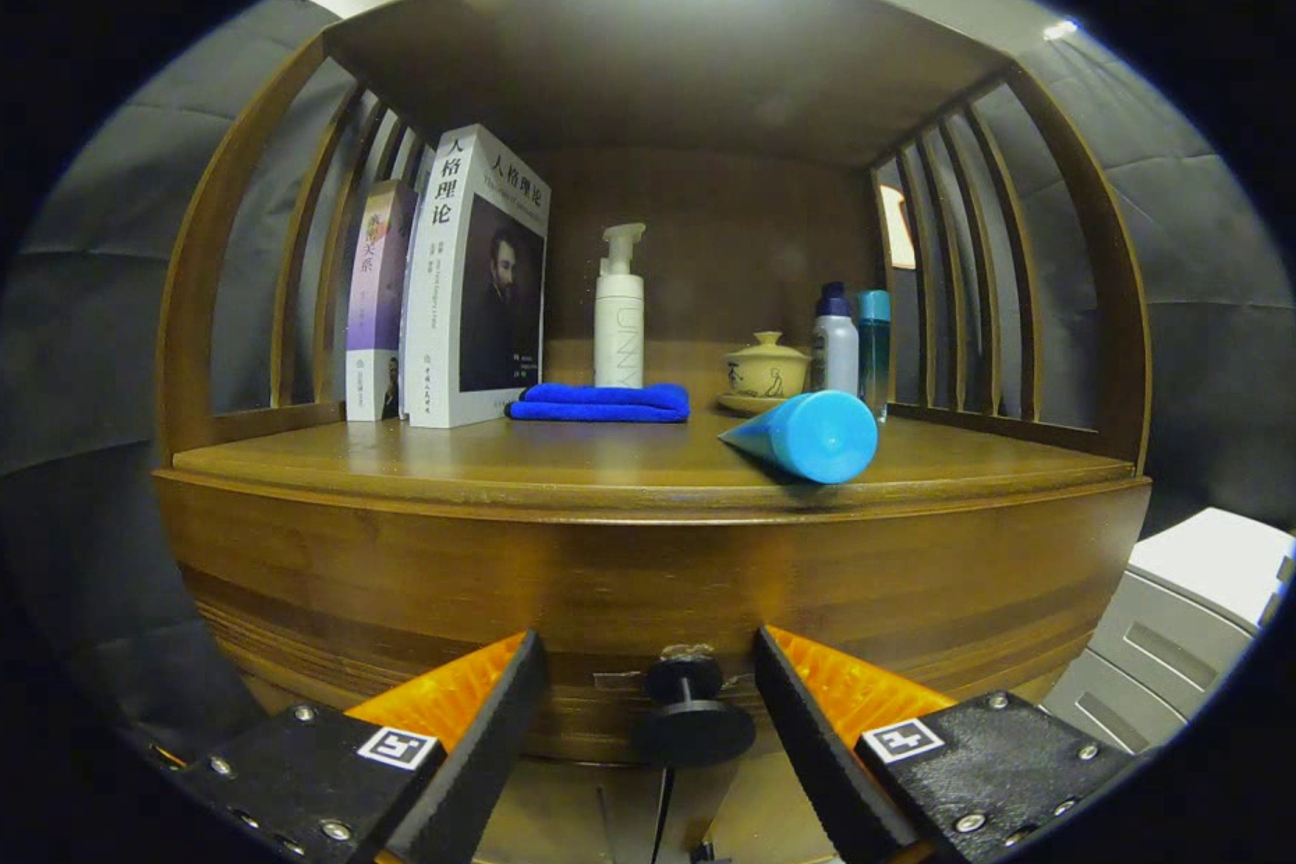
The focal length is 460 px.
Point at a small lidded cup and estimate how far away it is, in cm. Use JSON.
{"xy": [768, 367], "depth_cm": 36.4}
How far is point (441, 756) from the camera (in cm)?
6.6
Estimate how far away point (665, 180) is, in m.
0.456
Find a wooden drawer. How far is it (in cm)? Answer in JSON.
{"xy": [629, 606], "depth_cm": 13.7}
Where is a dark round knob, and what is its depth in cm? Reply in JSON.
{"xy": [693, 722], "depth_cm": 10.7}
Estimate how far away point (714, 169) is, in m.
0.453
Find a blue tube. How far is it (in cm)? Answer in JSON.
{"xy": [810, 435], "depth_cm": 13.6}
